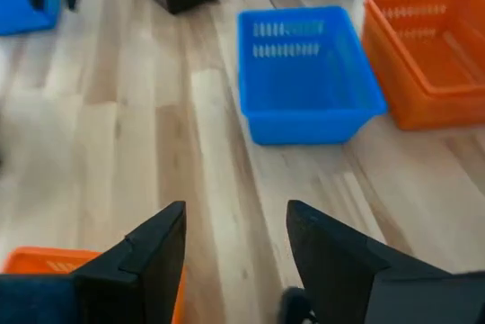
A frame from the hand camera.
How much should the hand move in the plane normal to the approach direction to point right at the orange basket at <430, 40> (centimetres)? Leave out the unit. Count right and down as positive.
+24.1, -7.7
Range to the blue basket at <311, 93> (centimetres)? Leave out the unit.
31.2
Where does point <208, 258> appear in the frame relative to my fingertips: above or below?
below
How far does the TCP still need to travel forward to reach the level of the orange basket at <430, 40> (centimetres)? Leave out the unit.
27.0
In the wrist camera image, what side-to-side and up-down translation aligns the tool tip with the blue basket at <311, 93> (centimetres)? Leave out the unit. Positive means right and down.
+9.3, -2.1
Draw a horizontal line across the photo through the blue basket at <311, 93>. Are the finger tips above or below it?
below
